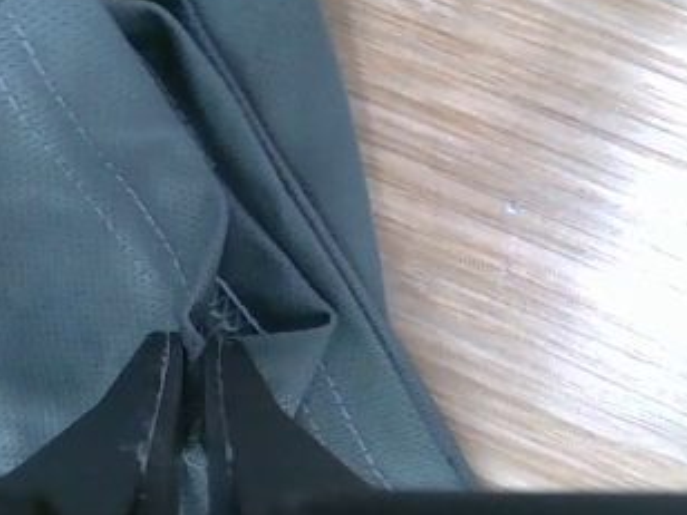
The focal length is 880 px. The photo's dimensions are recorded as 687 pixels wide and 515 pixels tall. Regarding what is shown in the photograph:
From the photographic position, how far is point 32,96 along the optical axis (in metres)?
0.13

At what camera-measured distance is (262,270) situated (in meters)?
0.15

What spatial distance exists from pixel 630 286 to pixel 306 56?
0.07 metres

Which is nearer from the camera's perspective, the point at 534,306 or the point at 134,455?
the point at 134,455

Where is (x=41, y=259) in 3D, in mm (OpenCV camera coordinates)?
(-50, 0, 138)

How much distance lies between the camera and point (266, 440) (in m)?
0.10

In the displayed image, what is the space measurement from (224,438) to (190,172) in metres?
0.05

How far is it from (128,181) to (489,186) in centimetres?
6.0

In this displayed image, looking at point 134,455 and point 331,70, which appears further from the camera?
point 331,70

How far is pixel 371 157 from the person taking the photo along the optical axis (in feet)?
0.50

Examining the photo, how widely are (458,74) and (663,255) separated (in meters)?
0.04

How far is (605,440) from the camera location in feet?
0.54

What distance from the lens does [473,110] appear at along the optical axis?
5.81 inches

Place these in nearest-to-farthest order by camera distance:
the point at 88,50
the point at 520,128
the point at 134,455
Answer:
1. the point at 134,455
2. the point at 88,50
3. the point at 520,128

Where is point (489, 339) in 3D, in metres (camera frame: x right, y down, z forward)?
(0.025, 0.015, 0.160)

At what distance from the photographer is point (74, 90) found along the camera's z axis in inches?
5.05

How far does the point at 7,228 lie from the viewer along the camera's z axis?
13.5cm

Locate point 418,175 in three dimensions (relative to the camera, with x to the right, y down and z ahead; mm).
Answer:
(12, -14, 152)

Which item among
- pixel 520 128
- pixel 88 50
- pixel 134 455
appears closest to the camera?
pixel 134 455

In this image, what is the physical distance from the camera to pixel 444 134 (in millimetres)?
149

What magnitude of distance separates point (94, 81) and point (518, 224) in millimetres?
74

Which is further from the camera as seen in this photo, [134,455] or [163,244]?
[163,244]

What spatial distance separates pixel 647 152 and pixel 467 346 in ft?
0.14
